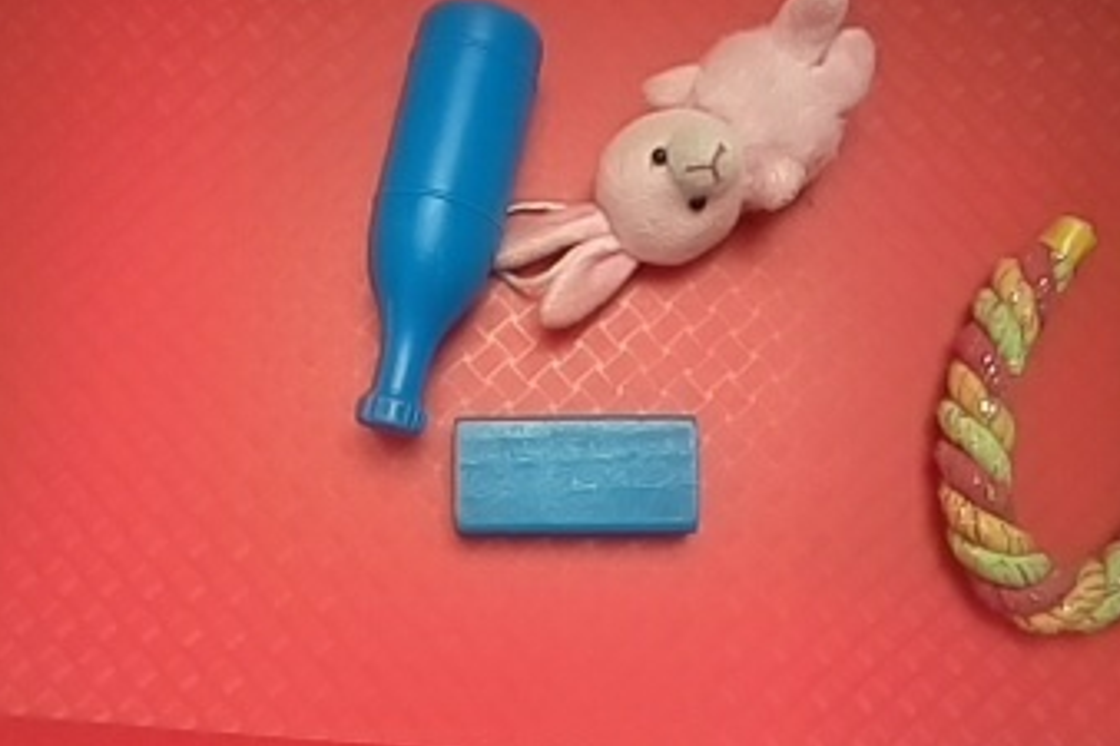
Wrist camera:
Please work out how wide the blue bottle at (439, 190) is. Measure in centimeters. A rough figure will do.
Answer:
3
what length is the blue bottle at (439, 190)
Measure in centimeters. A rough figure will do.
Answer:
11
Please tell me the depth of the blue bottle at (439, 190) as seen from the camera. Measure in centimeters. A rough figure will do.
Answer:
26
